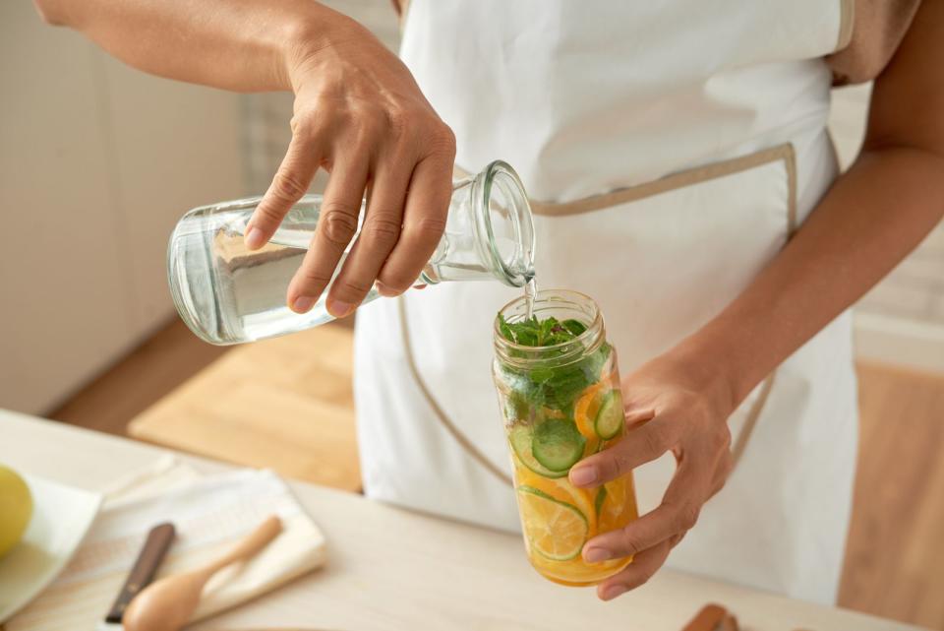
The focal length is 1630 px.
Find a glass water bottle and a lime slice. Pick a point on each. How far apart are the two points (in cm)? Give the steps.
Glass water bottle: at (265, 274), depth: about 88.8 cm
Lime slice: at (552, 525), depth: about 88.3 cm
Difference across the image: about 20.7 cm
Depth difference = 88.8 - 88.3 = 0.5 cm
Straight-line distance = sqrt(difference across the image^2 + depth difference^2) = sqrt(20.7^2 + 0.5^2) = 20.7 cm
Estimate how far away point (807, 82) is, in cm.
106.6
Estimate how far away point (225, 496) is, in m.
1.162
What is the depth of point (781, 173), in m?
1.070
